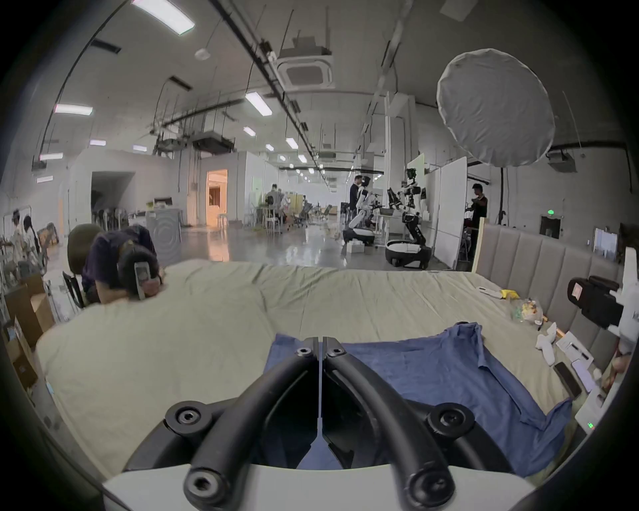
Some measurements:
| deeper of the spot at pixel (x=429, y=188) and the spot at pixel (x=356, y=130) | the spot at pixel (x=356, y=130) |
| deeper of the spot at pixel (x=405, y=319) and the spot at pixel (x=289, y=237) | the spot at pixel (x=289, y=237) |
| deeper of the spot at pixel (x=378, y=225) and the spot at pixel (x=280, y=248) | the spot at pixel (x=378, y=225) |
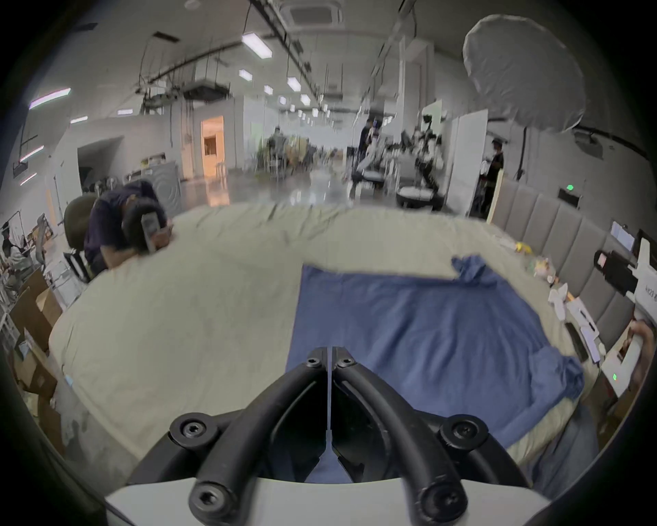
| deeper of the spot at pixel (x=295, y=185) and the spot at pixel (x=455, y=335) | the spot at pixel (x=295, y=185) |
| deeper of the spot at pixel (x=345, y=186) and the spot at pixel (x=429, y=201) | the spot at pixel (x=345, y=186) |
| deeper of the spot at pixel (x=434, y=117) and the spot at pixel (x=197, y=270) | the spot at pixel (x=434, y=117) |
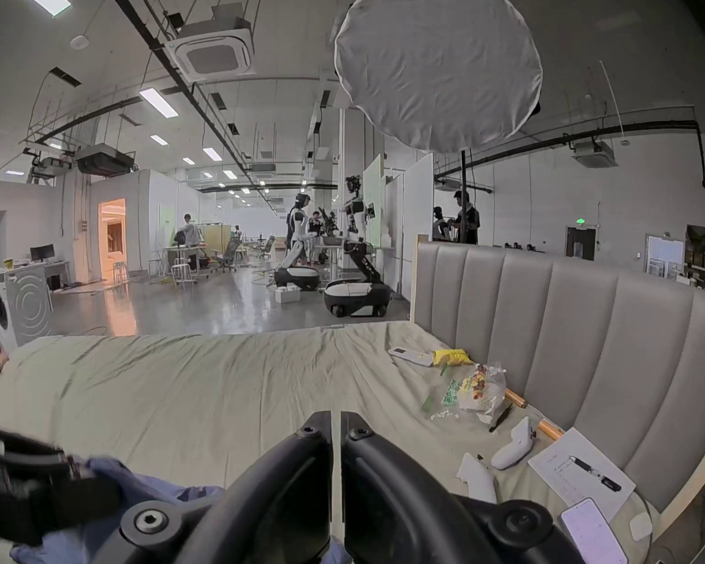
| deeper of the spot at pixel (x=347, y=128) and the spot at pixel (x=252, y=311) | the spot at pixel (x=347, y=128) |
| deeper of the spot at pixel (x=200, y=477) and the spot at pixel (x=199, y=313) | the spot at pixel (x=199, y=313) |
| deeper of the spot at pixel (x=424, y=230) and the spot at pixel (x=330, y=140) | the spot at pixel (x=330, y=140) |
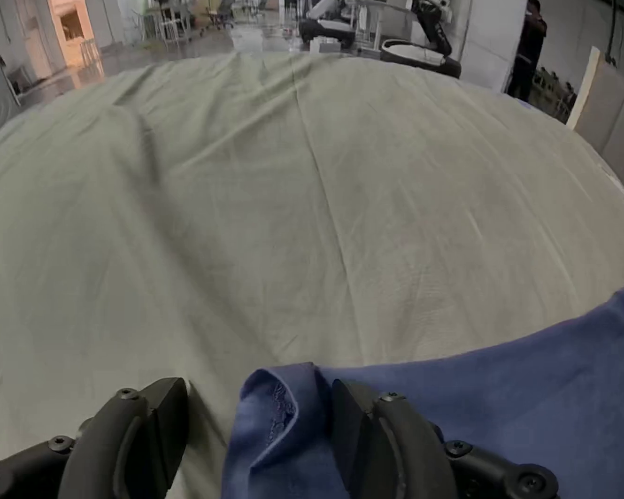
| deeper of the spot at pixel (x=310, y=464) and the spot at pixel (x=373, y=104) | the spot at pixel (x=373, y=104) |
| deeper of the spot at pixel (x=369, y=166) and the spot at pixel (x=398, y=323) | the spot at pixel (x=369, y=166) |
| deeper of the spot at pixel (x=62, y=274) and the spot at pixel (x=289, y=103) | the spot at pixel (x=289, y=103) |
